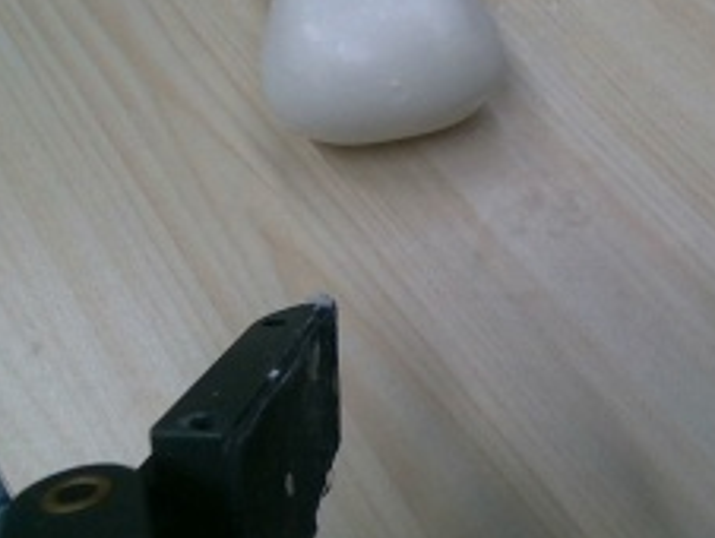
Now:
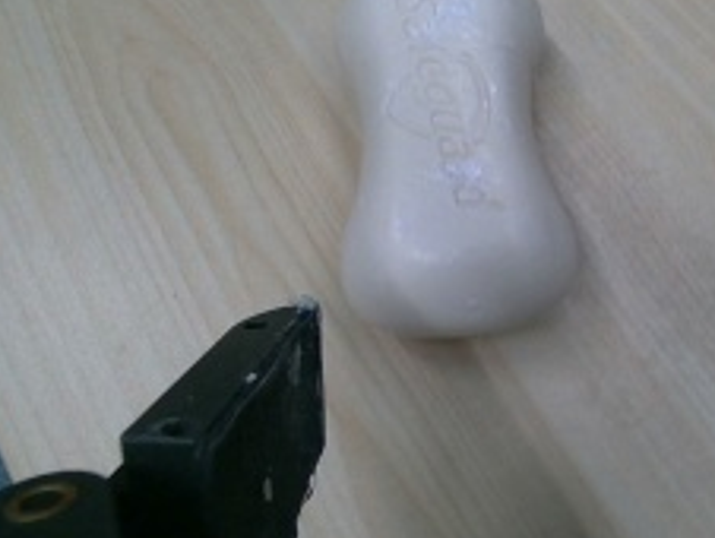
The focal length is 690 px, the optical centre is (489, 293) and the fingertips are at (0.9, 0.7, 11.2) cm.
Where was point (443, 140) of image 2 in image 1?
out of view
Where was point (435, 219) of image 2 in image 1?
[348, 4]
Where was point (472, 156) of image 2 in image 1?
out of view
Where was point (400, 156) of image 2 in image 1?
out of view
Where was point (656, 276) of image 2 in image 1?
[592, 90]
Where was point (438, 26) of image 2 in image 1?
out of view
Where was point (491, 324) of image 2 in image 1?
[417, 114]
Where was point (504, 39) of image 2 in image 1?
out of view
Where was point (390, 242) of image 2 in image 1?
[304, 33]
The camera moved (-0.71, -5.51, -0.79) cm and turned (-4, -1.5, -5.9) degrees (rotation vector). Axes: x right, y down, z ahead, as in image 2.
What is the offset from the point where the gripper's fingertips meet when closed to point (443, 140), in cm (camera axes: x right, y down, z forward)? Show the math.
Same point in image 1: out of view, so can't triangulate
Estimated depth ~ 14.6 cm
Right of the camera = (x - centre x) * depth / focal length = (443 - 489) * 14.6 / 690 = -1.0 cm
Down from the camera = (y - centre y) * depth / focal length = (140 - 293) * 14.6 / 690 = -3.2 cm
Offset = (right, down, depth) - fingertips = (-1.0, -3.2, 14.6) - (0.9, 0.7, 11.2) = (-1.9, -3.9, 3.4) cm
Would the fingertips close on that exact spot? no
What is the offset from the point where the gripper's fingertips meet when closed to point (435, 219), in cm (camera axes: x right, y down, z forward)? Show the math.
Same point in image 1: (348, 4)
Lens distortion: small
Corrected for the turn = (348, 4) rotated by (4, 1.5, 5.9) degrees = (396, -65)
Parallax in y = -65 - 219 = -284 px
Pixels from centre = -65 - 293 = -358 px
Depth = (focal length * move down - pixels from centre * move ahead) / parallax = (690 * (-5.51) - (-358) * (-0.79)) / (-284) = (-3801.9 - 282.82) / (-284) = -4084.72 / (-284) = 14.4 cm
Right of the camera = (x - centre x) * depth / focal length = (435 - 489) * 14.4 / 690 = -1.1 cm
Down from the camera = (y - centre y) * depth / focal length = (219 - 293) * 14.4 / 690 = -1.5 cm
Offset = (right, down, depth) - fingertips = (-1.1, -1.5, 14.4) - (0.9, 0.7, 11.2) = (-2.0, -2.2, 3.2) cm
Would the fingertips close on that exact spot? no
